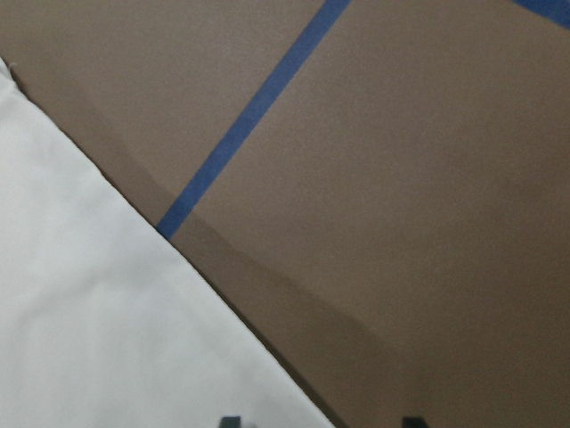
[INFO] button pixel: no button visible
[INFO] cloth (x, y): column 90, row 311
